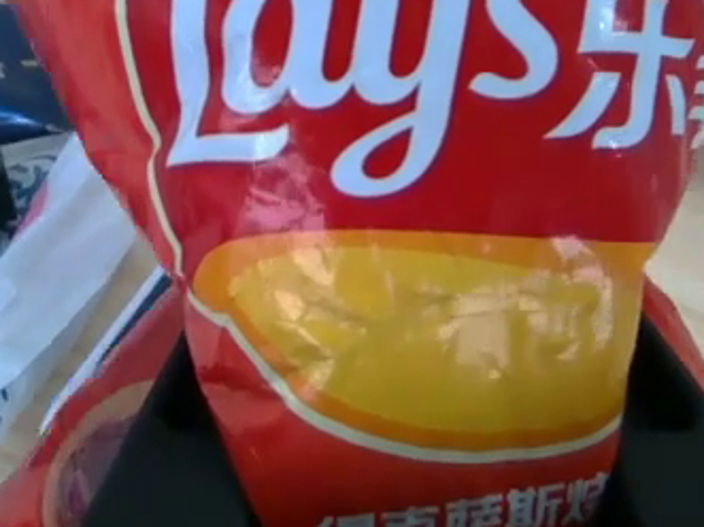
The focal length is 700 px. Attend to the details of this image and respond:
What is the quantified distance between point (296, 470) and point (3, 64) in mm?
282

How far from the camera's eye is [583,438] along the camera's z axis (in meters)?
0.070

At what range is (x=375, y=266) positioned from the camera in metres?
0.061

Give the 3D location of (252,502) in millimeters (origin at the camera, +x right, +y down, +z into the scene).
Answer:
(-10, 25, 72)

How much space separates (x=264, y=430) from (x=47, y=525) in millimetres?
55

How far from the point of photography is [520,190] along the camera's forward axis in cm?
6.0

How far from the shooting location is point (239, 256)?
0.202 feet

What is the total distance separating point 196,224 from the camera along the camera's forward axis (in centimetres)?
6.3

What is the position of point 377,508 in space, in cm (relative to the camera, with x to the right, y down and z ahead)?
(0.3, 2.4, 6.9)

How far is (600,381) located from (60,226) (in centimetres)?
14.9

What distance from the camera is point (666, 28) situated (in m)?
0.059

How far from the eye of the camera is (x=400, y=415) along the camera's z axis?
65mm

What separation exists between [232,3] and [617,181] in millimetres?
37

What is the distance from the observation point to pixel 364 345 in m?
0.062

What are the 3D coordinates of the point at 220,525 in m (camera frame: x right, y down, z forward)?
(-0.013, 0.026, 0.070)

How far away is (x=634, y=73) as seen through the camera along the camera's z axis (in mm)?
60

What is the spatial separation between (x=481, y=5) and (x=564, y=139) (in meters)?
0.014
